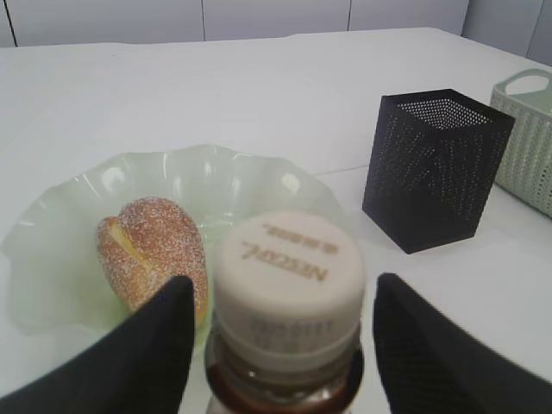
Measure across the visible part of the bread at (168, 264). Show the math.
Physical size ≈ 5.9 cm
Endpoints: (105, 273), (205, 260)
Apparent size = √((205 - 105)² + (273 - 260)²) = 101 px
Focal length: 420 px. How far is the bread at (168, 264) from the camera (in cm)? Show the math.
Distance = focal length × physical size / apparent size = 420 × 5.9 / 101 = 24.5 cm
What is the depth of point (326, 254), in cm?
8.6
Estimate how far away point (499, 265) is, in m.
0.337
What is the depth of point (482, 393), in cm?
6.6
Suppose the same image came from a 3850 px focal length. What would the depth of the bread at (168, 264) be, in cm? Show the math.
Distance = focal length × physical size / apparent size = 3850 × 5.9 / 101 = 224.9 cm
